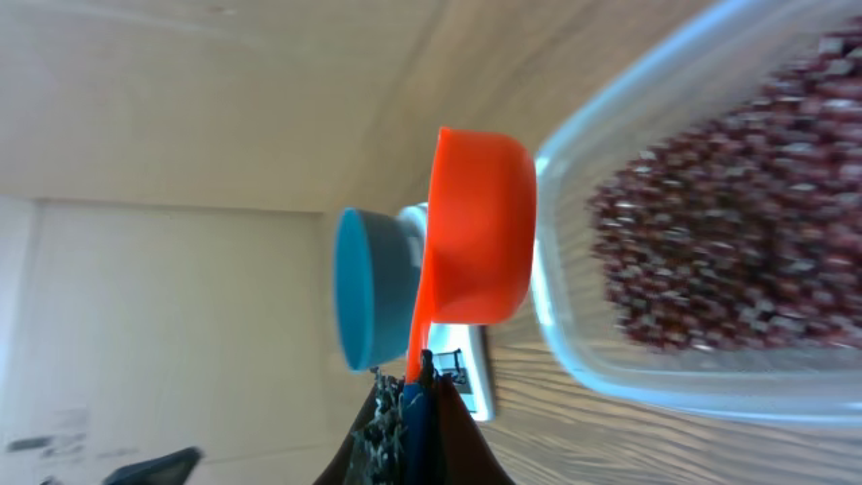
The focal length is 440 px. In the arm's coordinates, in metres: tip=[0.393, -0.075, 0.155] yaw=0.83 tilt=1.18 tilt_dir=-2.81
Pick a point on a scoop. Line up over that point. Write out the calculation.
Scoop: at (477, 257)
Where the gripper would land: (785, 345)
Gap right in the picture ≈ -0.013 m
Gap up in the picture ≈ 0.032 m
Picture right, in the arm's axes = (cos(yaw), sin(yaw)) = (cos(0.83), sin(0.83)) = (0.675, 0.738)
Picture up, in the arm's axes = (-sin(yaw), cos(yaw)) = (-0.738, 0.675)
Move = gap right × picture right + gap up × picture up = -0.013 × (0.675, 0.738) + 0.032 × (-0.738, 0.675) = (-0.032, 0.012) m
New position = tip + move = (0.393, -0.075) + (-0.032, 0.012) = (0.361, -0.063) m
Distance to move = √((-0.032)² + 0.012²) = 0.034 m
Lined up to begin with (within 0.02 m)? 0.034 ≥ 0.02, so no
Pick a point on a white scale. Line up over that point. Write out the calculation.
White scale: at (455, 344)
Where the gripper would land: (785, 345)
Gap right in the picture ≈ -0.273 m
Gap up in the picture ≈ -0.051 m
Picture right, in the arm's axes = (cos(yaw), sin(yaw)) = (cos(0.83), sin(0.83)) = (0.675, 0.738)
Picture up, in the arm's axes = (-sin(yaw), cos(yaw)) = (-0.738, 0.675)
Move = gap right × picture right + gap up × picture up = -0.273 × (0.675, 0.738) + (-0.051) × (-0.738, 0.675) = (-0.147, -0.236) m
New position = tip + move = (0.393, -0.075) + (-0.147, -0.236) = (0.246, -0.311) m
Distance to move = √((-0.147)² + (-0.236)²) = 0.278 m
Lined up to begin with (within 0.02 m)? 0.278 ≥ 0.02, so no
